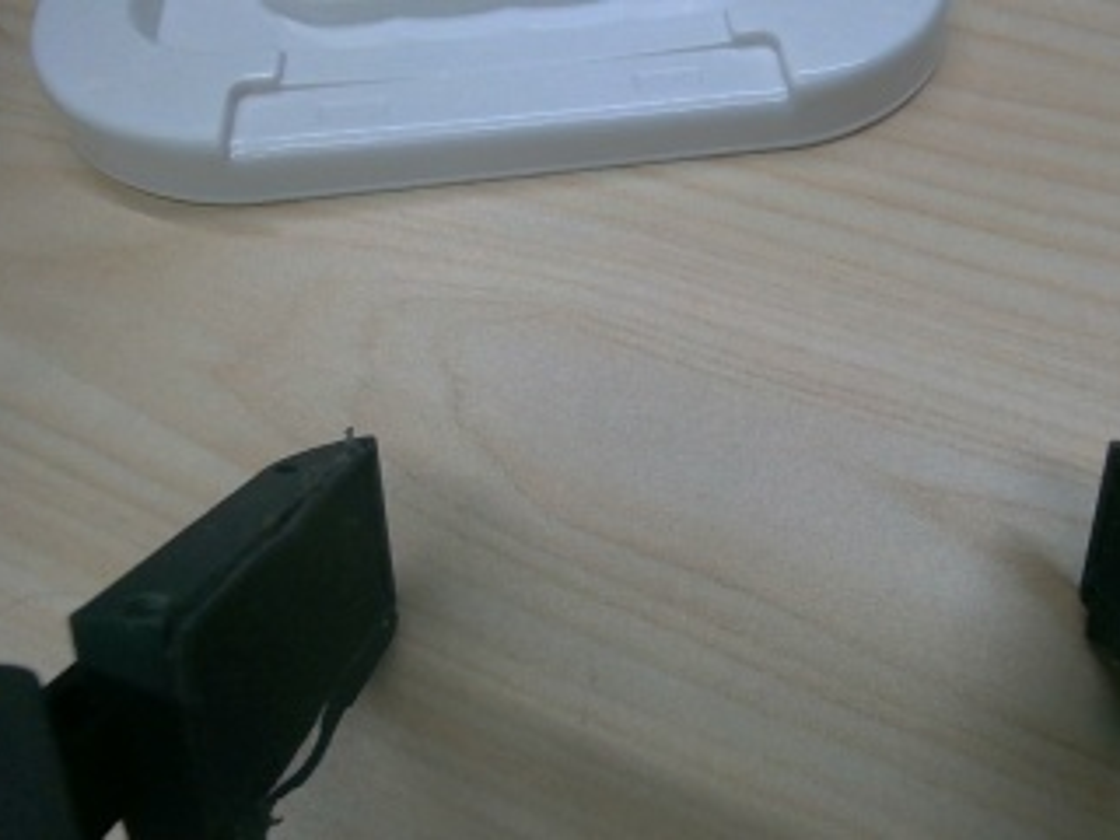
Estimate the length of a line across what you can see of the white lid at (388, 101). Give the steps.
Physical size ≈ 14.4 cm
Edges: (54, 101), (904, 101)
Apparent size = 904 − 54 = 850 px
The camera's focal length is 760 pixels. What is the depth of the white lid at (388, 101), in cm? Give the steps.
Depth = focal length × physical size ÷ apparent size = 760 × 14.4 ÷ 850 = 12.9 cm
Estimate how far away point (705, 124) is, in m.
0.129
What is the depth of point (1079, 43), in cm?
14.9
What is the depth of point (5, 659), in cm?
9.5
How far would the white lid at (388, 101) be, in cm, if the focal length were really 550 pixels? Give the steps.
Depth = focal length × physical size ÷ apparent size = 550 × 14.4 ÷ 850 = 9.3 cm
